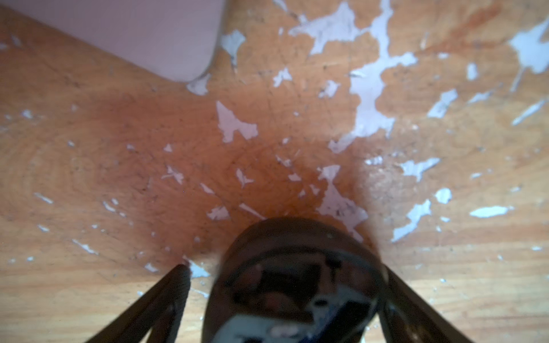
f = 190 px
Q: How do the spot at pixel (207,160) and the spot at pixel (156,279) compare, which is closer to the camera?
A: spot at pixel (207,160)
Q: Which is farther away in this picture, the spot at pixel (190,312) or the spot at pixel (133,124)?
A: spot at pixel (190,312)
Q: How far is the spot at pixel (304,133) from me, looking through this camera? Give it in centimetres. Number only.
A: 7.2
